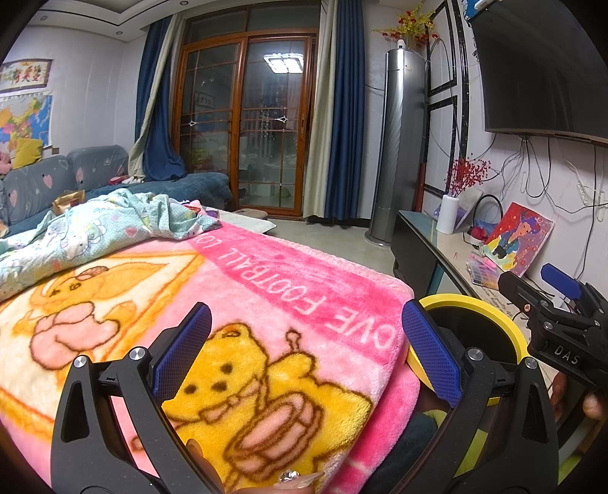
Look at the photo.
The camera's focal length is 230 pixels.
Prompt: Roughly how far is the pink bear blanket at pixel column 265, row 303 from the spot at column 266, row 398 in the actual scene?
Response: about 6.0 inches

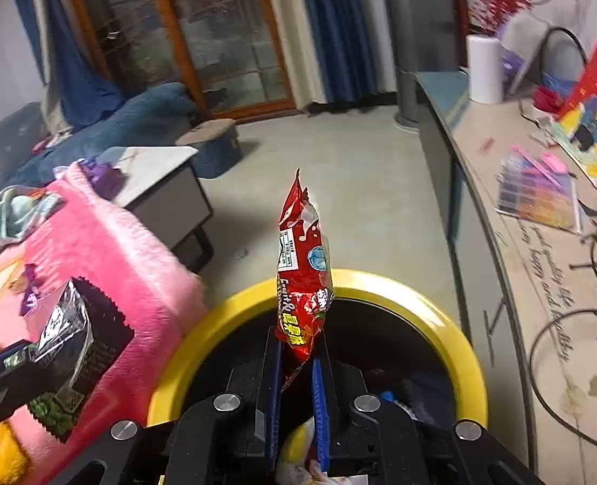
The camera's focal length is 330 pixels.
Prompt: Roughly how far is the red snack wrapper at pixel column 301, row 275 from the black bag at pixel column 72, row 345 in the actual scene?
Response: about 4.2 inches

